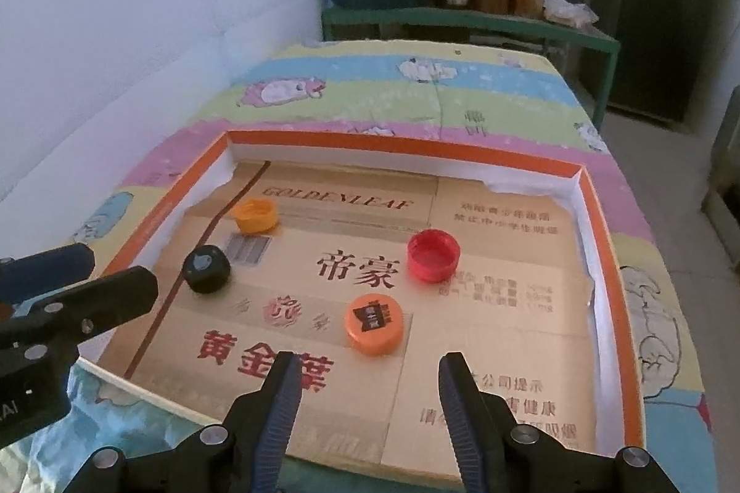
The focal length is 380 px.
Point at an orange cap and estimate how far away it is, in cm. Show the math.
Pixel: (374, 318)
Opposite edges: (374, 293), (374, 355)
Size in the image = 355 - 293 = 62 px
True size ≈ 3.2 cm
Depth = focal length * true size / size in the image = 380 * 3.2 / 62 = 19.6 cm
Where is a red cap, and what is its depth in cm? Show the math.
Pixel: (433, 251)
Opposite edges: (407, 255), (459, 255)
Size in the image = 459 - 407 = 52 px
True size ≈ 3.0 cm
Depth = focal length * true size / size in the image = 380 * 3.0 / 52 = 21.9 cm
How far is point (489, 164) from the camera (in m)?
0.273
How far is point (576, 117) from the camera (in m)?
0.390
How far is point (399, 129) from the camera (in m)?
0.353
